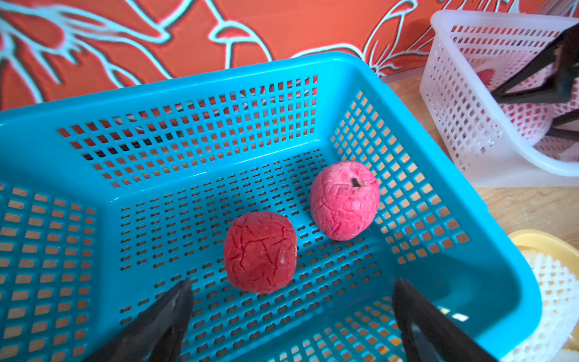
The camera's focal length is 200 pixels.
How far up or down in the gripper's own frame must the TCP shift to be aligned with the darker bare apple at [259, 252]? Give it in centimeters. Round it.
4 centimeters down
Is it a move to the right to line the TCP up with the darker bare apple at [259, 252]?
nope
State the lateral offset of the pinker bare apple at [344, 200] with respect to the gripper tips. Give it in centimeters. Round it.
5 centimeters to the right
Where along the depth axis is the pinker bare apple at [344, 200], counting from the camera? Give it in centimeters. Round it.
18 centimeters
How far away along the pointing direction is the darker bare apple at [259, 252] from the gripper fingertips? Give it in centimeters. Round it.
6 centimeters
